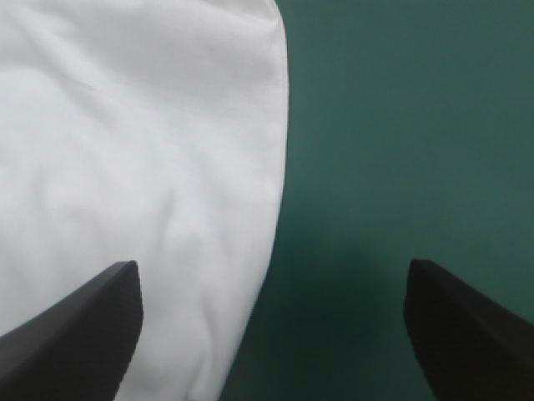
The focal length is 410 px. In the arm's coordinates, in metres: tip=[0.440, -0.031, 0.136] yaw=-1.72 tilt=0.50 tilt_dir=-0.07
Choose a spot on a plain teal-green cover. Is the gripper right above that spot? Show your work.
Plain teal-green cover: pixel (410, 142)
Going straight down, the gripper lands at: (273, 275)
Offset right in the image ~ 0.057 m
Offset up in the image ~ 0.056 m
Image right, in the arm's axes = (cos(yaw), sin(yaw)) = (cos(-1.72), sin(-1.72)) = (-0.149, -0.989)
Image up, in the arm's axes = (-sin(yaw), cos(yaw)) = (0.989, -0.149)
Move = offset right * image right + offset up * image up = 0.057 * (-0.149, -0.989) + 0.056 * (0.989, -0.149) = (0.047, -0.065) m
Target = tip + move = (0.440, -0.031) + (0.047, -0.065) = (0.487, -0.096) m
Length of the move = sqrt(0.047**2 + (-0.065)**2) = 0.080 m
Lined up (within 0.02 m)? 0.080 >= 0.02, so no
